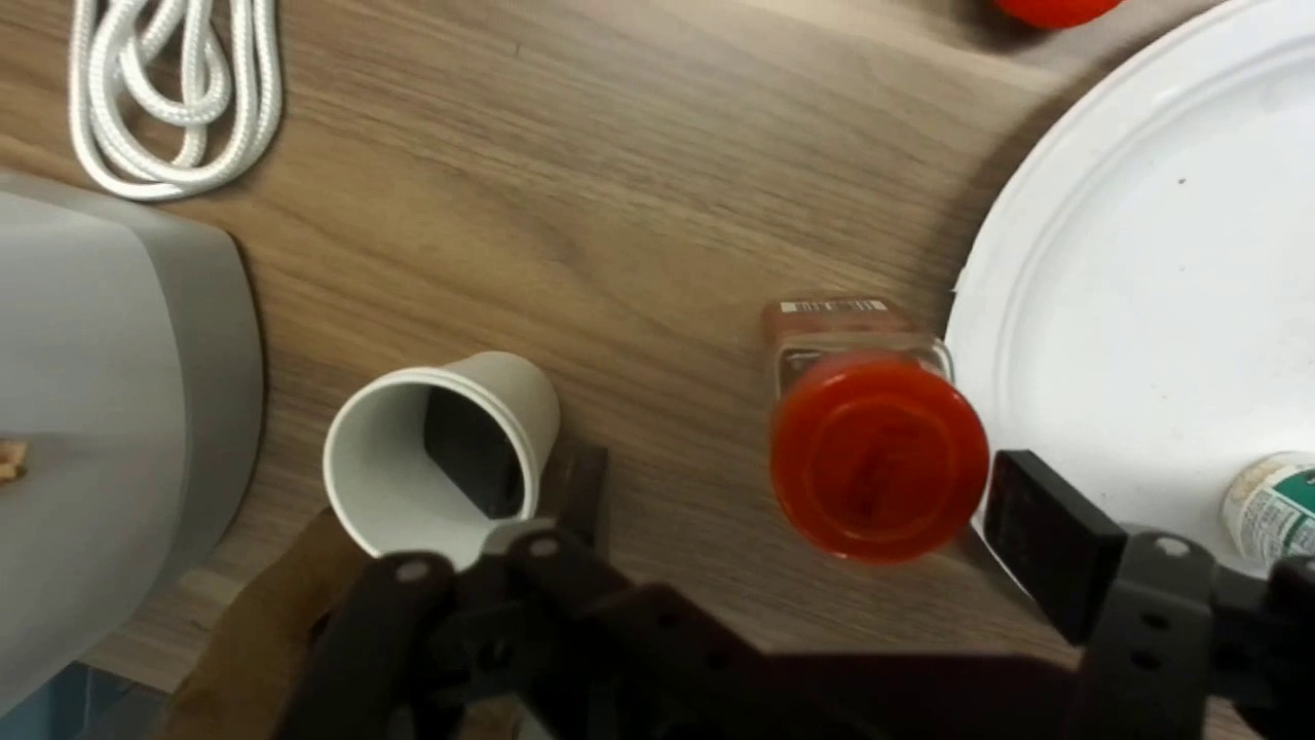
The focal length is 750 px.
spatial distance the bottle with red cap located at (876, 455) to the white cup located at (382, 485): 154mm
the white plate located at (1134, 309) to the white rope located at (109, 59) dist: 336mm
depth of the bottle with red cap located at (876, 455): 152mm
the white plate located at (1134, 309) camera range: 240mm
